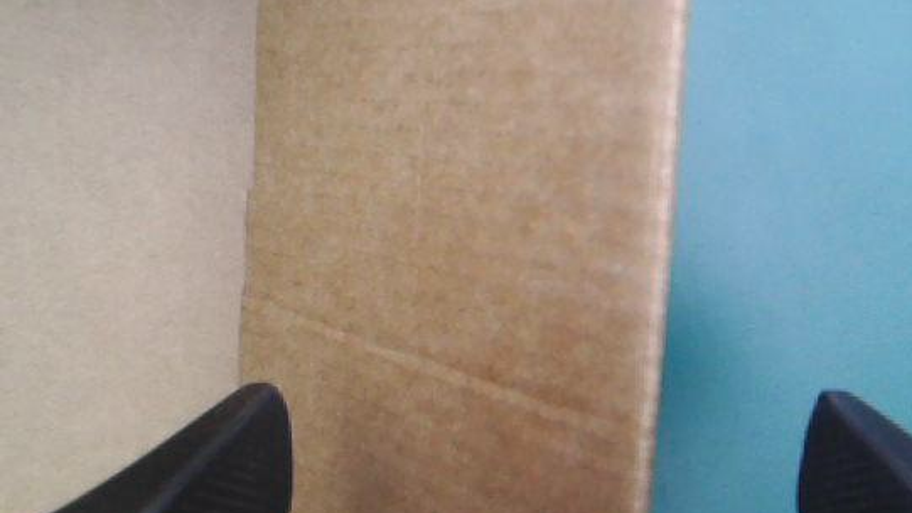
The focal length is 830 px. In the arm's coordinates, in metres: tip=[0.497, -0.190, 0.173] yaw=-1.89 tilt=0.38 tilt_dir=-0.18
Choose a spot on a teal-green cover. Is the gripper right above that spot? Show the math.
Teal-green cover: pixel (845, 259)
Where the gripper would land: (546, 446)
Gap right in the picture ≈ 0.069 m
Gap up in the picture ≈ 0.028 m
Picture right, in the arm's axes = (cos(yaw), sin(yaw)) = (cos(-1.89), sin(-1.89)) = (-0.314, -0.949)
Picture up, in the arm's axes = (-sin(yaw), cos(yaw)) = (0.949, -0.314)
Move = gap right × picture right + gap up × picture up = 0.069 × (-0.314, -0.949) + 0.028 × (0.949, -0.314) = (0.005, -0.074) m
Target = tip + move = (0.497, -0.190) + (0.005, -0.074) = (0.502, -0.264) m
Distance to move = √(0.005² + (-0.074)²) = 0.074 m
Lined up (within 0.02 m)? 0.074 ≥ 0.02, so no
